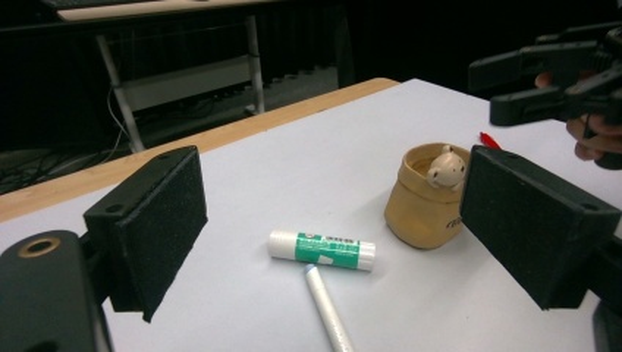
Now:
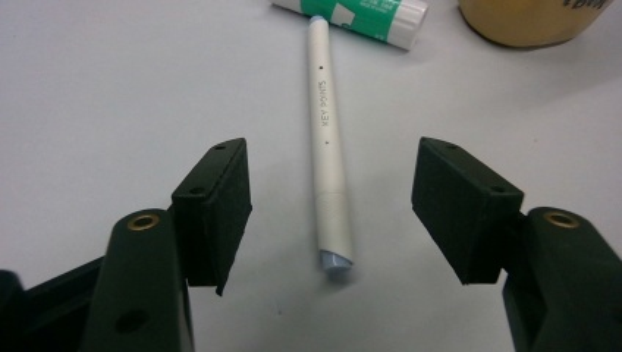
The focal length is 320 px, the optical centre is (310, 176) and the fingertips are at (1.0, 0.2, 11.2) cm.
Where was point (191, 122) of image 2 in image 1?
out of view
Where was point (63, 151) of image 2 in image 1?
out of view
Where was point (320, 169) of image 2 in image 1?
out of view
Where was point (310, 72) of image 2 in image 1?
[320, 311]
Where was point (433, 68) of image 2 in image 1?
[390, 279]
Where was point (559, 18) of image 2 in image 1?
[446, 233]
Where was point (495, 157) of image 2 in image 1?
[451, 338]
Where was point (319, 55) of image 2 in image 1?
[322, 298]
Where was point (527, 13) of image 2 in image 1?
[429, 235]
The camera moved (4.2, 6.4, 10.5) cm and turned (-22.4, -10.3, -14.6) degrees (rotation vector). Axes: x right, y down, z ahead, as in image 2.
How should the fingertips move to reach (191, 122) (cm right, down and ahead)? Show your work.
In image 1: out of view, so can't triangulate
Estimated depth ≈ 15.5 cm
Right of the camera = (x − centre x) × depth / focal length = (191 − 310) × 15.5 / 320 = -5.8 cm
Down from the camera = (y − centre y) × depth / focal length = (122 − 176) × 15.5 / 320 = -2.6 cm
Offset = (right, down, depth) − fingertips = (-5.8, -2.6, 15.5) − (1.0, 0.2, 11.2) = (-6.8, -2.8, 4.3) cm
If I closed now, would that point be between the fingertips? no
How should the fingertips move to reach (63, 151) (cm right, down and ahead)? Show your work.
In image 1: out of view, so can't triangulate
Estimated depth ≈ 14.2 cm
Right of the camera = (x − centre x) × depth / focal length = (63 − 310) × 14.2 / 320 = -11.0 cm
Down from the camera = (y − centre y) × depth / focal length = (151 − 176) × 14.2 / 320 = -1.1 cm
Offset = (right, down, depth) − fingertips = (-11.0, -1.1, 14.2) − (1.0, 0.2, 11.2) = (-12.0, -1.3, 3.0) cm
If I closed now, would that point be between the fingertips? no
